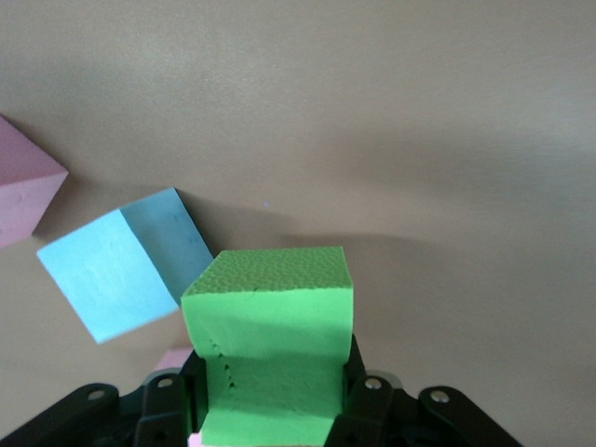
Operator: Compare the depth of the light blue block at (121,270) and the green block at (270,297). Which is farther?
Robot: The light blue block
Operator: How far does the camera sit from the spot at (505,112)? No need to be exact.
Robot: 20 cm
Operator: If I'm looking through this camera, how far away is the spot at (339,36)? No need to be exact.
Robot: 19 cm
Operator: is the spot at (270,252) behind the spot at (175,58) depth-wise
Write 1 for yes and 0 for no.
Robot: 0
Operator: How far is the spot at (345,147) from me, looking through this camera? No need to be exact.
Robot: 21 cm
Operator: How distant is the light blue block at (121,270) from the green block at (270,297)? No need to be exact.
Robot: 11 cm
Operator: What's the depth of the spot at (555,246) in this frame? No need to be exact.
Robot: 21 cm
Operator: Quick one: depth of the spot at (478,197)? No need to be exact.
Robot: 21 cm
